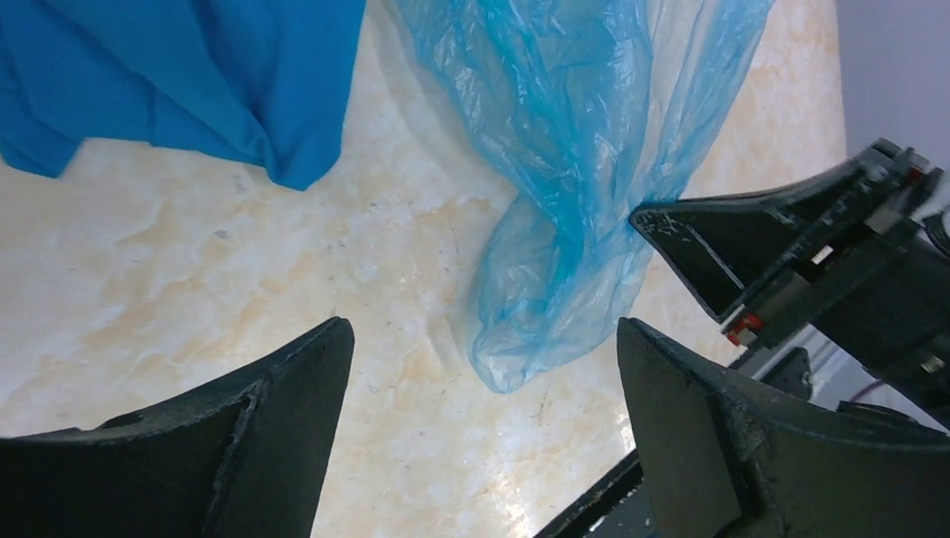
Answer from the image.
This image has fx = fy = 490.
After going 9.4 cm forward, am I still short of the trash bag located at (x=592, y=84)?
yes
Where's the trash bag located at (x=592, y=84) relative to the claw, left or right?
right
